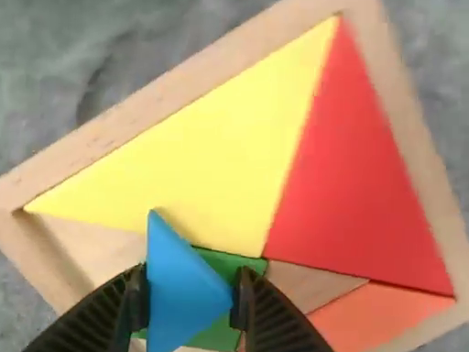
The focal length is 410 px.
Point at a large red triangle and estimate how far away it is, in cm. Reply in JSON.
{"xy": [350, 217], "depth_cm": 12.9}
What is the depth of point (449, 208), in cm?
13.6
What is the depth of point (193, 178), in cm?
11.9
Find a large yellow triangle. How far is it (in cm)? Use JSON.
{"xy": [212, 165], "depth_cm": 11.8}
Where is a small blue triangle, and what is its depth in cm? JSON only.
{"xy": [189, 295], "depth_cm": 11.8}
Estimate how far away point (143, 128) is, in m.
0.113
